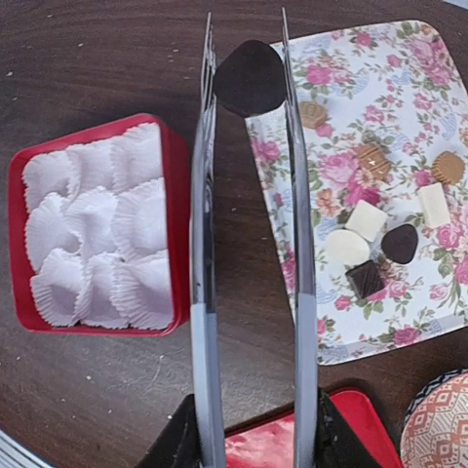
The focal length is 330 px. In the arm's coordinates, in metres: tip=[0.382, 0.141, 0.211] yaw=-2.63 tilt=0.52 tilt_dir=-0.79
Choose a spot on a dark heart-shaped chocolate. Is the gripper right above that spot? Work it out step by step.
Dark heart-shaped chocolate: at (400, 243)
Spot straight below the gripper: (290, 312)
Offset right in the picture ~ 0.094 m
Offset up in the picture ~ 0.056 m
Picture right, in the arm's axes = (cos(yaw), sin(yaw)) = (cos(-2.63), sin(-2.63)) = (-0.872, -0.490)
Picture up, in the arm's axes = (-sin(yaw), cos(yaw)) = (0.490, -0.872)
Move = offset right * picture right + offset up * picture up = 0.094 * (-0.872, -0.490) + 0.056 * (0.490, -0.872) = (-0.055, -0.095) m
New position = tip + move = (0.382, 0.141) + (-0.055, -0.095) = (0.327, 0.046) m
Distance to move = sqrt((-0.055)**2 + (-0.095)**2) = 0.110 m
Lined up (within 0.02 m)? 0.110 >= 0.02, so no
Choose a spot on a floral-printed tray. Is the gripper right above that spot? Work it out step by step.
Floral-printed tray: at (387, 82)
Spot straight below the gripper: (290, 312)
Offset right in the picture ~ 0.102 m
Offset up in the picture ~ 0.210 m
Picture right, in the arm's axes = (cos(yaw), sin(yaw)) = (cos(-2.63), sin(-2.63)) = (-0.872, -0.490)
Picture up, in the arm's axes = (-sin(yaw), cos(yaw)) = (0.490, -0.872)
Move = offset right * picture right + offset up * picture up = 0.102 * (-0.872, -0.490) + 0.210 * (0.490, -0.872) = (0.014, -0.233) m
New position = tip + move = (0.382, 0.141) + (0.014, -0.233) = (0.396, -0.092) m
Distance to move = sqrt(0.014**2 + (-0.233)**2) = 0.233 m
Lined up (within 0.02 m)? 0.233 >= 0.02, so no
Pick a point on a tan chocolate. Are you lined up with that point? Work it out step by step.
Tan chocolate: at (313, 114)
Spot straight below the gripper: (290, 312)
Offset right in the picture ~ 0.027 m
Offset up in the picture ~ 0.170 m
Picture right, in the arm's axes = (cos(yaw), sin(yaw)) = (cos(-2.63), sin(-2.63)) = (-0.872, -0.490)
Picture up, in the arm's axes = (-sin(yaw), cos(yaw)) = (0.490, -0.872)
Move = offset right * picture right + offset up * picture up = 0.027 * (-0.872, -0.490) + 0.170 * (0.490, -0.872) = (0.060, -0.161) m
New position = tip + move = (0.382, 0.141) + (0.060, -0.161) = (0.442, -0.020) m
Distance to move = sqrt(0.060**2 + (-0.161)**2) = 0.172 m
Lined up (within 0.02 m)? 0.172 >= 0.02, so no
